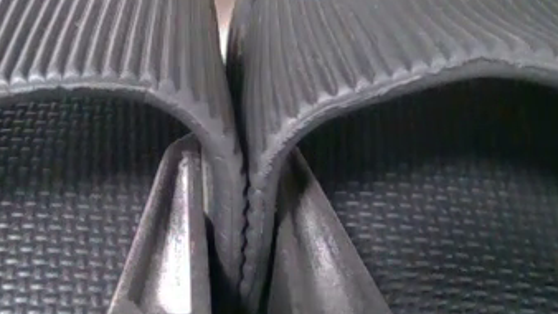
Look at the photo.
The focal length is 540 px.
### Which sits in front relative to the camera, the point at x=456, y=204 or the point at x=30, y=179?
the point at x=30, y=179

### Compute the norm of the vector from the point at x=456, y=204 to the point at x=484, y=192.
0.8 cm

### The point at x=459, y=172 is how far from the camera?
14.4 cm

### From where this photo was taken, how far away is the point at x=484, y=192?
14.3 cm

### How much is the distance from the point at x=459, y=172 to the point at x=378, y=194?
2.4 cm

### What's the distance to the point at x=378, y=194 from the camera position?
13.5 cm

